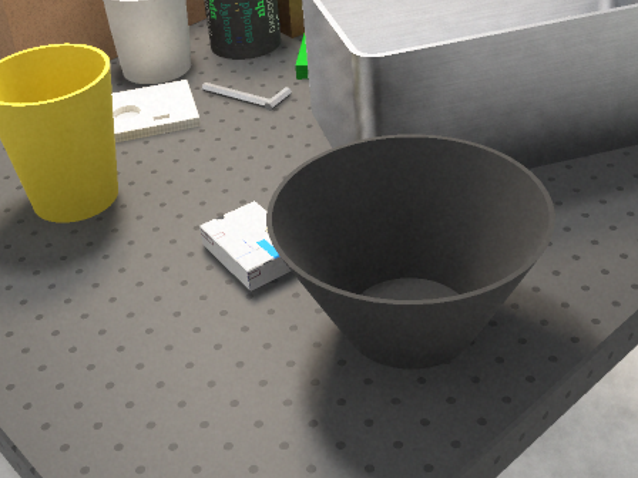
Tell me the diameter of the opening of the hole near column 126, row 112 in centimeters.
2.3cm

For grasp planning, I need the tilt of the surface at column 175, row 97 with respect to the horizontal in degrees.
0 degrees

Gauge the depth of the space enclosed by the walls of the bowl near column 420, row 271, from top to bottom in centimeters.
7.7cm

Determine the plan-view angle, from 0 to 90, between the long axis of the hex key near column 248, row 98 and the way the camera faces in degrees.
54 degrees

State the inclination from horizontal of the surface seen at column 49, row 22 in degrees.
90 degrees

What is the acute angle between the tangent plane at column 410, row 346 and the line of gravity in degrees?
25 degrees

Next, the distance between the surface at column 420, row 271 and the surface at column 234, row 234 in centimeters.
11.9cm

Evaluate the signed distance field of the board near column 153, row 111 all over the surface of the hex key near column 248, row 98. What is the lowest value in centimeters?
1.0cm

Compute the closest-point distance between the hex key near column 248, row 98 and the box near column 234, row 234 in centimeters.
14.6cm

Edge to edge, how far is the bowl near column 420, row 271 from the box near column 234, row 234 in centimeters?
3.3cm

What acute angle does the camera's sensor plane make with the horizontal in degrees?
52 degrees

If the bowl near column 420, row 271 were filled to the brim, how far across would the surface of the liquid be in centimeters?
14.3cm

